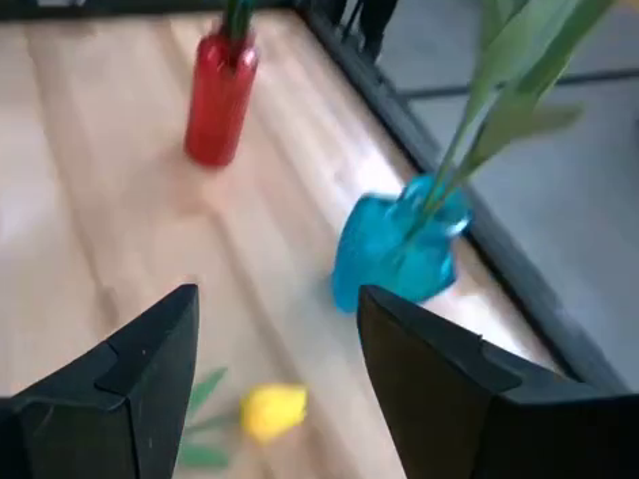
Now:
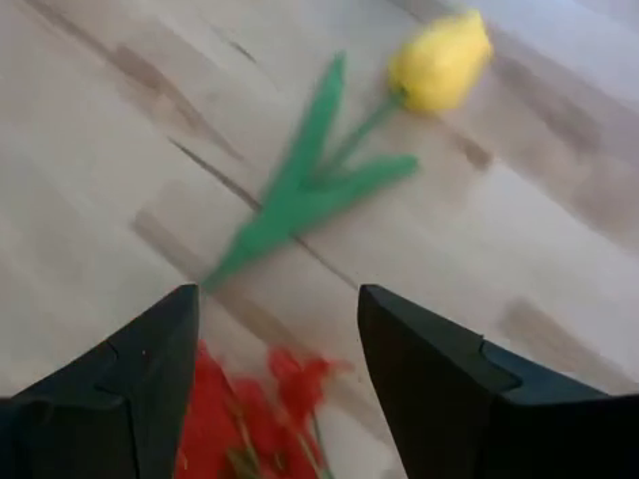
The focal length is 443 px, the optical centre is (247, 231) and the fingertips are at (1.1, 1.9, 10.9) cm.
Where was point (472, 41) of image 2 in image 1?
[293, 406]
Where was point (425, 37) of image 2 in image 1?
[265, 390]
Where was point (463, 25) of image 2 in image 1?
[292, 393]
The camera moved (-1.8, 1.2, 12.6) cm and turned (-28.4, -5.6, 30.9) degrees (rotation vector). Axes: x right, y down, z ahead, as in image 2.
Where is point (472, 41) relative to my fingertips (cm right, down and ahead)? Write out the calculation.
Match in image 1: (293, 406)
Lens distortion: small
Corrected for the turn = (293, 406) rotated by (28.4, 5.6, -30.9) degrees = (357, 131)
Parallax in x = 357 − 472 = -115 px
Pixels from centre = 357 − 247 = 110 px
Depth = (focal length × move right − pixels from centre × move ahead) / parallax = (443 × (-1.8) − 110 × 12.6) / (-115) = (-797.4 − 1386) / (-115) = -2183.4 / (-115) = 19.0 cm
Right of the camera ≈ 9.8 cm
Down from the camera ≈ -8.3 cm
Offset = (right, down, depth) − fingertips = (9.8, -8.3, 19.0) − (1.1, 1.9, 10.9) = (8.7, -10.2, 8.1) cm
Between the fingers? no
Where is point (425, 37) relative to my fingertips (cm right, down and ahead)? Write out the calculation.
Match in image 1: (265, 390)
Lens distortion: small
Corrected for the turn = (265, 390) rotated by (28.4, 5.6, -30.9) degrees = (325, 132)
Parallax in x = 325 − 425 = -100 px
Pixels from centre = 325 − 247 = 78 px
Depth = (focal length × move right − pixels from centre × move ahead) / parallax = (443 × (-1.8) − 78 × 12.6) / (-100) = (-797.4 − 982.8) / (-100) = -1780.2 / (-100) = 17.8 cm
Right of the camera = (x − centre x) × depth / focal length = (425 − 247) × 17.8 / 443 = 7.2 cm
Down from the camera = (y − centre y) × depth / focal length = (37 − 231) × 17.8 / 443 = -7.8 cm
Offset = (right, down, depth) − fingertips = (7.2, -7.8, 17.8) − (1.1, 1.9, 10.9) = (6.1, -9.7, 6.9) cm
Between the fingers? no
